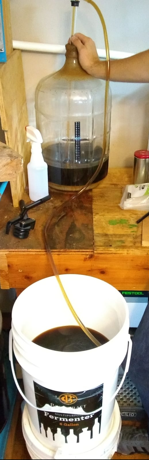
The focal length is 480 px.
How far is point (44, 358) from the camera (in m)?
1.16
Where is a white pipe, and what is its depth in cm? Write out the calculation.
Location: (62, 49)
Opposite edges: (13, 44), (132, 54)
Span in pixels = √((132 - 13)² + (54 - 44)²) = 119 px
Actual span ≈ 42.1 cm
Depth = focal length · actual span / span in pixels = 480 · 42.1 / 119 = 169.8 cm
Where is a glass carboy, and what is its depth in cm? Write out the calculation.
Location: (72, 124)
Opposite edges: (68, 44), (76, 189)
Span in pixels = √((76 - 68)² + (189 - 44)²) = 145 px
Actual span ≈ 52.1 cm
Depth = focal length · actual span / span in pixels = 480 · 52.1 / 145 = 172.5 cm
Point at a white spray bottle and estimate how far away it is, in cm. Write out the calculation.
Location: (36, 166)
Opposite edges: (32, 126), (39, 198)
Span in pixels = √((39 - 32)² + (198 - 126)²) = 72 px
Actual span ≈ 23.9 cm
Depth = focal length · actual span / span in pixels = 480 · 23.9 / 72 = 159.3 cm
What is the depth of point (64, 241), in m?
1.44
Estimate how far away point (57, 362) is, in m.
1.16
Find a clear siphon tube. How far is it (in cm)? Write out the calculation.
Location: (74, 20)
Opposite edges: (70, 42), (75, 6)
Span in pixels = √((75 - 70)² + (42 - 6)²) = 36 px
Actual span ≈ 12.7 cm
Depth = focal length · actual span / span in pixels = 480 · 12.7 / 36 = 169.3 cm
